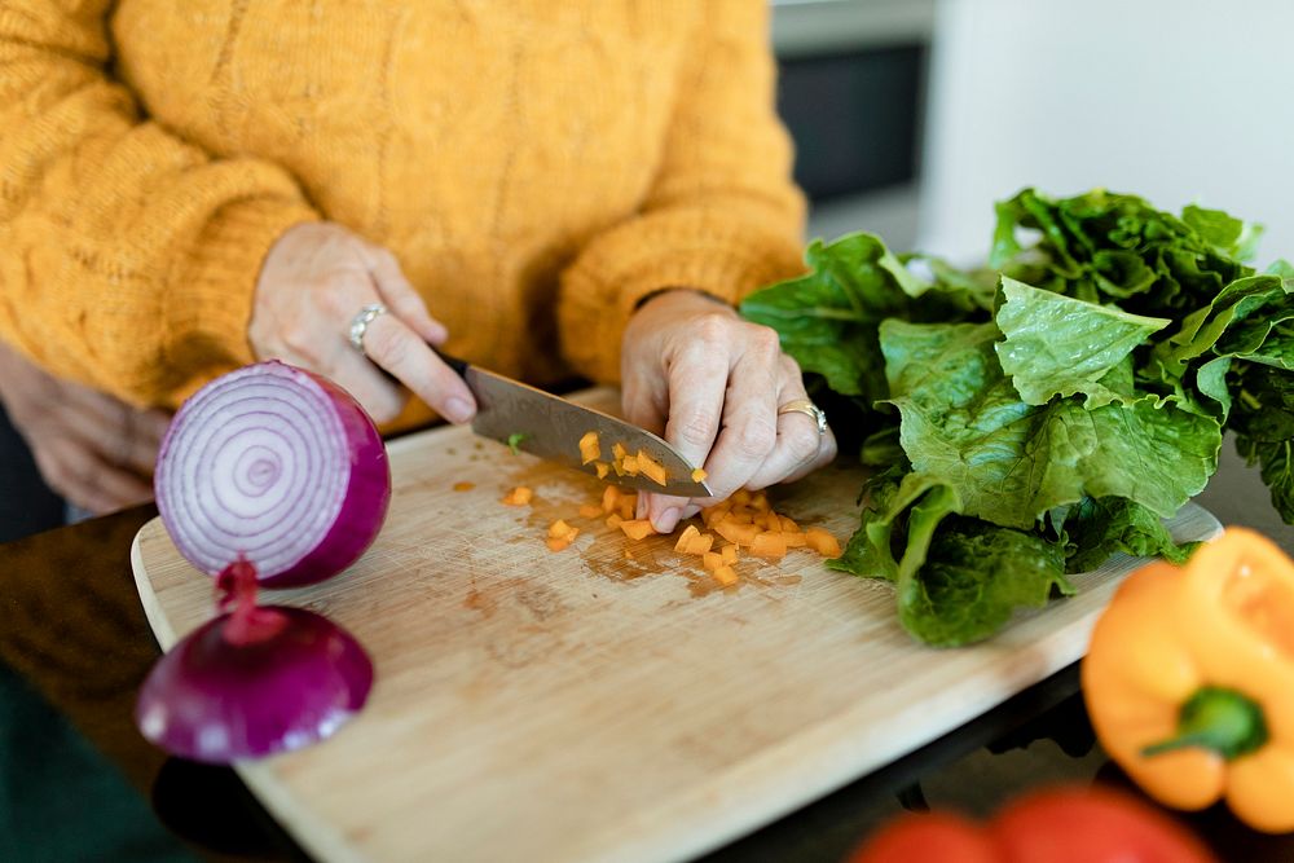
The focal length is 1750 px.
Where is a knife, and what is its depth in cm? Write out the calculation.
Pixel: (567, 428)
Endpoints: (438, 351), (709, 491)
Size in pixels = sqrt((709 - 438)^2 + (491 - 351)^2) = 305 px
Actual size ≈ 15.0 cm
Distance = focal length * actual size / size in pixels = 1750 * 15.0 / 305 = 86.1 cm
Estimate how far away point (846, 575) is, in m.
0.788
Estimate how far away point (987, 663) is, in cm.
72.1
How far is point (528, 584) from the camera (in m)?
0.784
